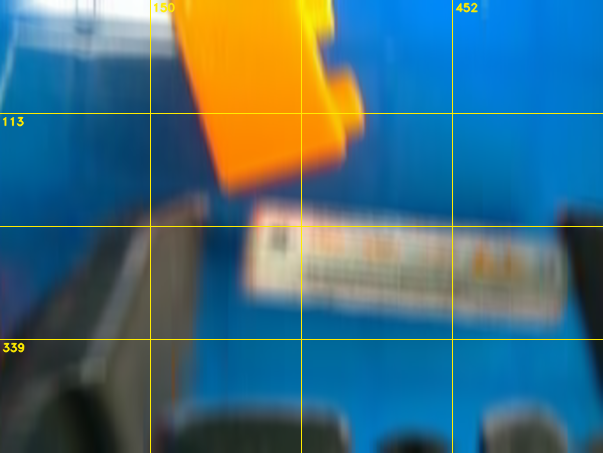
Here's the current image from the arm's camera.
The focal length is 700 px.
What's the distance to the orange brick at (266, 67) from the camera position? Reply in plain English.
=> Its depth is about 0.097 m.
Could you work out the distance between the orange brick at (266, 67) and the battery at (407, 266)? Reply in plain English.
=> 0.035 m or so.
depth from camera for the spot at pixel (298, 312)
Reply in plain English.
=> The spot at pixel (298, 312) sits about 0.117 m away.
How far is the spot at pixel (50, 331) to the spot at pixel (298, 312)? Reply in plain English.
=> They're about 0.055 m apart.
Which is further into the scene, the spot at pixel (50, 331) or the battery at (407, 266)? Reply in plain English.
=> I think the battery at (407, 266).
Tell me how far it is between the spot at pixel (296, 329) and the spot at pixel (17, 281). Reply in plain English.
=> The distance is about 0.046 m.
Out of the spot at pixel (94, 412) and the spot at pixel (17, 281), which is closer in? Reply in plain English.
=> The spot at pixel (94, 412) is nearer the lens.
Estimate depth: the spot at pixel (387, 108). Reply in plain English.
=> Its depth is about 0.117 m.
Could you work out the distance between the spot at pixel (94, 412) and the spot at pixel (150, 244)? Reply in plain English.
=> The distance is about 0.027 m.
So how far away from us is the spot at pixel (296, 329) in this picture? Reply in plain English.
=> That's 0.117 m.
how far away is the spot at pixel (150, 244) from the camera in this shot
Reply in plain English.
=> The spot at pixel (150, 244) sits about 0.086 m away.
